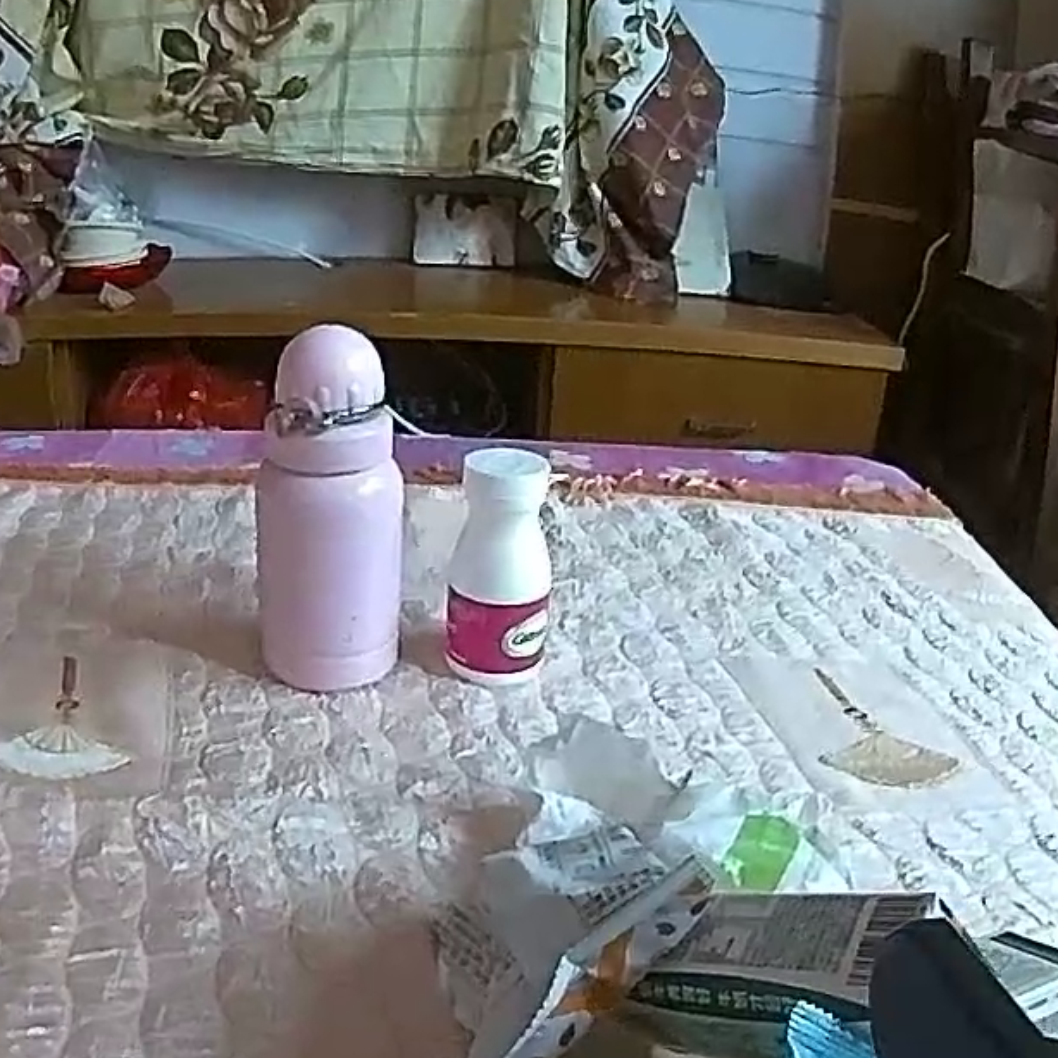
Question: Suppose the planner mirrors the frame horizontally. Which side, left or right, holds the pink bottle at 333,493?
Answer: right

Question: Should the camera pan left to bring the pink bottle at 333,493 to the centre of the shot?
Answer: yes

